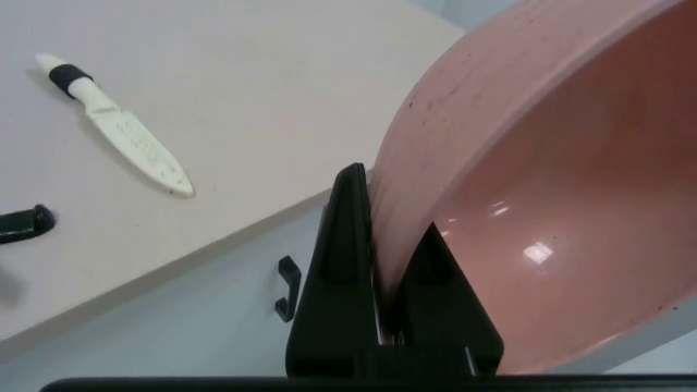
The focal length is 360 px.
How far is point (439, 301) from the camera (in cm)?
7.1
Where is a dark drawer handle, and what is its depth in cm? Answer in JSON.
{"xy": [289, 270], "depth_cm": 32.2}
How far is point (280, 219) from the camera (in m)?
0.243
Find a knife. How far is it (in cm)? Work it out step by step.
Pixel: (124, 131)
Edge pixels: (104, 136), (128, 112)
Span in pixels = √((128 - 104)² + (136 - 112)²) = 34 px
Real span ≈ 2.6 cm
Distance = focal length · real span / span in pixels = 360 · 2.6 / 34 = 27.5 cm
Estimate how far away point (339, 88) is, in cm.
38.0
